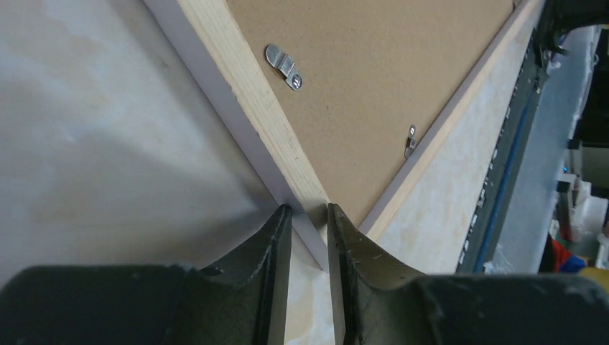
### How far should the end effector advance along its axis to be level with the small metal clip at pixel (411, 143) (centimetres)?
Around 9.1cm.

### can u tell if the small metal clip at pixel (411, 143) is left or right of gripper
Right.

